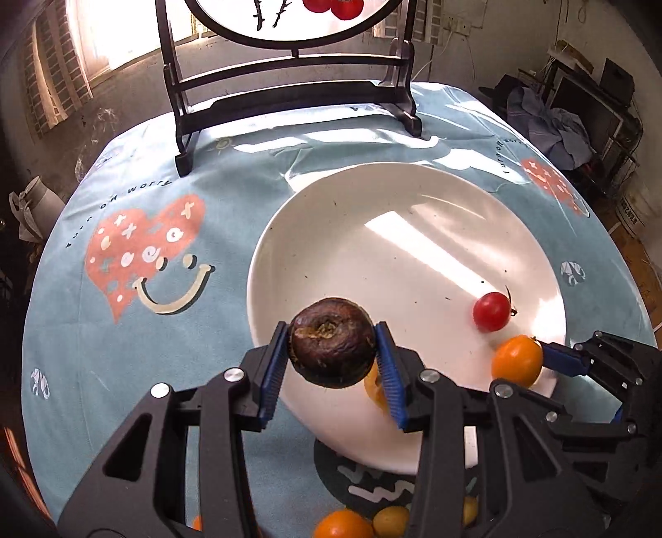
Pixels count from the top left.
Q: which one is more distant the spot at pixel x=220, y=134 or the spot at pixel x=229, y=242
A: the spot at pixel x=220, y=134
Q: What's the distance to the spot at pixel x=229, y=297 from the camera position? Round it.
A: 18 cm
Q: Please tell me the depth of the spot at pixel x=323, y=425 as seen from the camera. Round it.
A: 11 cm
